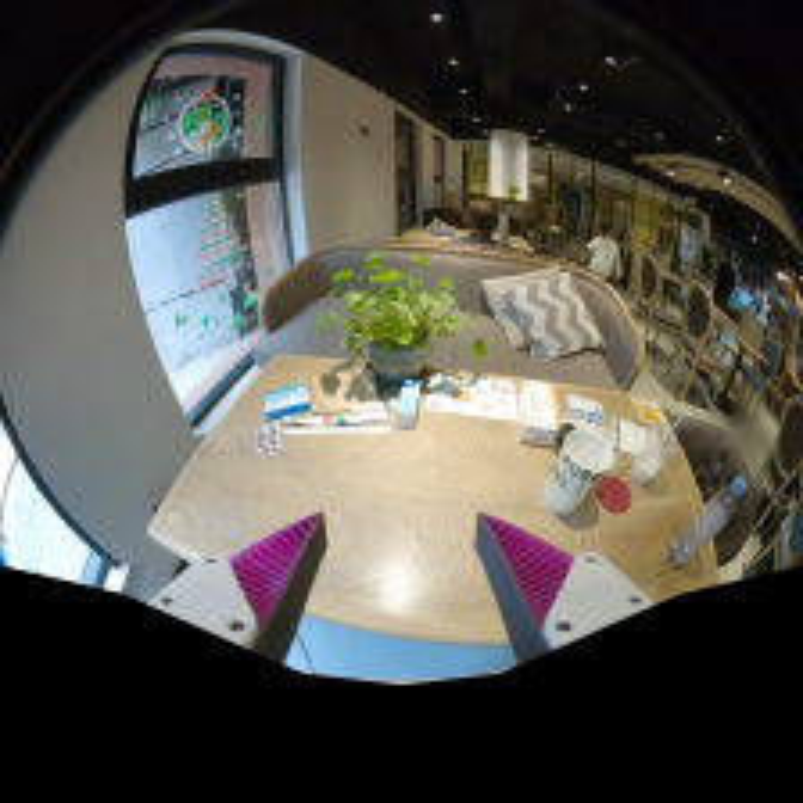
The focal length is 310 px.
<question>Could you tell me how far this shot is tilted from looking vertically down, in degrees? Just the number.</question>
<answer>50</answer>
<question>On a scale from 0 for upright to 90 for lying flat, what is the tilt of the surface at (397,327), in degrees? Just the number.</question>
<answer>18</answer>
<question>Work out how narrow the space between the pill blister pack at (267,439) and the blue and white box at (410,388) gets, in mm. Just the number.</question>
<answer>240</answer>
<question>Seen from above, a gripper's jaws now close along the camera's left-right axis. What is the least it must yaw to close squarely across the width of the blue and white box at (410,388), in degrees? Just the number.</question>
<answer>8</answer>
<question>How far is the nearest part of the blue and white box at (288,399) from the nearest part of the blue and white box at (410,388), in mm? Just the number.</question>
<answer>193</answer>
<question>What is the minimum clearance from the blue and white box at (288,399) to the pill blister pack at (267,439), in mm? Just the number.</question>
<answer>15</answer>
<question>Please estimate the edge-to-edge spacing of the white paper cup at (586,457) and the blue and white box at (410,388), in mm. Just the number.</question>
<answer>285</answer>
